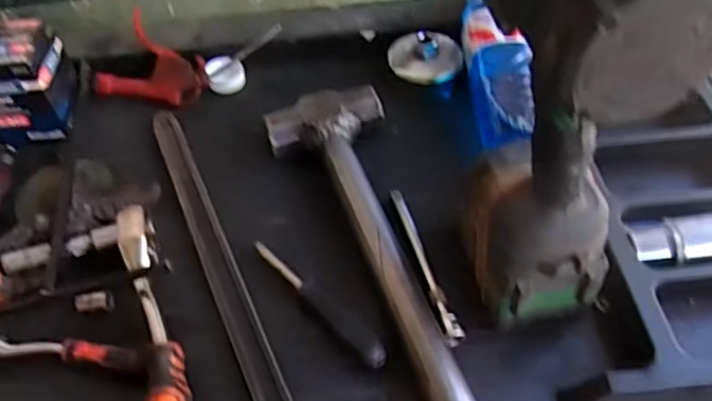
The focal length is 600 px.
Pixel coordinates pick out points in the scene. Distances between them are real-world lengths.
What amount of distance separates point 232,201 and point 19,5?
0.77m

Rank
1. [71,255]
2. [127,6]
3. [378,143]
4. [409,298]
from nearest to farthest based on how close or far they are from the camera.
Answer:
[409,298]
[71,255]
[378,143]
[127,6]

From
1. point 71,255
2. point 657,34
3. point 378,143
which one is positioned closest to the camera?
point 657,34

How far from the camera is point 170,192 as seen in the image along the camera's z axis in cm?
54.4

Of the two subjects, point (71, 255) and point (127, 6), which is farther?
point (127, 6)

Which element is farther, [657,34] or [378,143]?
[378,143]

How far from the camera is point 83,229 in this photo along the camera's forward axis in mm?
505

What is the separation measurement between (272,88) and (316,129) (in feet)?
0.43

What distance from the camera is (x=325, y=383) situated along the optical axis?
0.44m

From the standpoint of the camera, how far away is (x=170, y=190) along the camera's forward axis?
0.55 meters

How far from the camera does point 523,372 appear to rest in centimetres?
43.1

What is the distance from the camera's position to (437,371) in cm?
39.8

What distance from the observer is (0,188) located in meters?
0.55

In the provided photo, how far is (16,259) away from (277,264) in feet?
0.69

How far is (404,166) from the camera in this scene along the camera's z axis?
57.2cm

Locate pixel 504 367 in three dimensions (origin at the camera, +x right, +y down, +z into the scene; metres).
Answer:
(0.109, 0.122, 0.438)

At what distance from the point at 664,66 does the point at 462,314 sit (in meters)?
0.26

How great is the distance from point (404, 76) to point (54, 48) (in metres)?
0.34

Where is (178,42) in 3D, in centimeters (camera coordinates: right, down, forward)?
(-18.7, -16.6, 63.5)

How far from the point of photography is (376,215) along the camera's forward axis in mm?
487

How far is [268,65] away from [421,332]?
13.92 inches

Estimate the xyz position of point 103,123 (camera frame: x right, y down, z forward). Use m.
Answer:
(-0.265, -0.081, 0.631)
